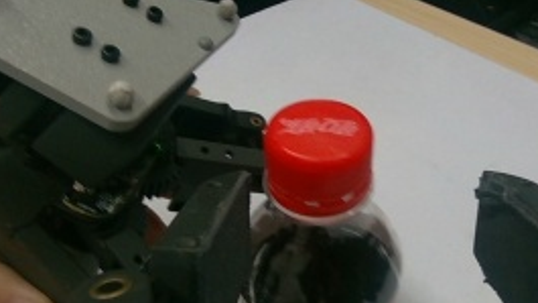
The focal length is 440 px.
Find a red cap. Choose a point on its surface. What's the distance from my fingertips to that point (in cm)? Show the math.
Where the fingertips would meet: pixel (359, 202), depth ≈ 11.2 cm
Red cap: pixel (317, 155), depth ≈ 11.1 cm
Ahead = object depth - fingertip depth = 11.1 - 11.2 = -0.1 cm
Right of the fingertips ≈ -1.0 cm
Down from the fingertips ≈ -1.2 cm
Straight-line distance = √(ahead² + right² + down²) = √((-0.1)² + (-1.0)² + (-1.2)²) = 1.6 cm
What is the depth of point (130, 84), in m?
0.107
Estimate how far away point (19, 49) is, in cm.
9.6
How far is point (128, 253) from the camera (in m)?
0.138
